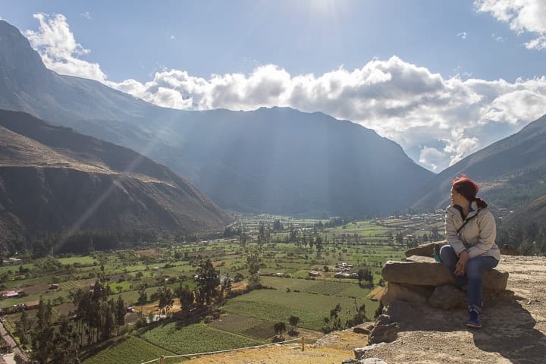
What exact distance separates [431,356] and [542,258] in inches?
507

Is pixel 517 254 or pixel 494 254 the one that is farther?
pixel 517 254

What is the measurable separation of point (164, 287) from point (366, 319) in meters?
42.0

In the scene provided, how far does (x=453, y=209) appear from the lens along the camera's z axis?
30.0ft

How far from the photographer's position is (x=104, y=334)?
49219 millimetres

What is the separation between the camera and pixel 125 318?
193 feet

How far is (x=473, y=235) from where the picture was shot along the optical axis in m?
8.88

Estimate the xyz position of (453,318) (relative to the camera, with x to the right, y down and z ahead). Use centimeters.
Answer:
(459, 345, 904)

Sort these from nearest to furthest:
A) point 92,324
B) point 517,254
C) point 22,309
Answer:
point 517,254 → point 92,324 → point 22,309

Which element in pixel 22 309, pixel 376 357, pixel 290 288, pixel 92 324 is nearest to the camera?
pixel 376 357

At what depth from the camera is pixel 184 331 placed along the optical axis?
50.3 meters

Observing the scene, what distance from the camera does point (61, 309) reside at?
208 ft

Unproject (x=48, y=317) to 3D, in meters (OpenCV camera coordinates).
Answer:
(-30.77, 18.52, 48.78)

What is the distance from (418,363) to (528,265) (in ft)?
33.0

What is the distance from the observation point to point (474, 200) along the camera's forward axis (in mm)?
8977

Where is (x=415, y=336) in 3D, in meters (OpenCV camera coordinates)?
(3.43, 3.70, 8.55)

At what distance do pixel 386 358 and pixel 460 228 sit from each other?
3784 mm

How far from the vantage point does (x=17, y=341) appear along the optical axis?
161 feet

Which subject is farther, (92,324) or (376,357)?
(92,324)

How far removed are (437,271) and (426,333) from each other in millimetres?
2091

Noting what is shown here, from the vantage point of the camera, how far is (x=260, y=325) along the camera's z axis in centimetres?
5303

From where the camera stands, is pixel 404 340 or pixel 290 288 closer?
pixel 404 340

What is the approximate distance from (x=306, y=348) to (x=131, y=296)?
6272 centimetres
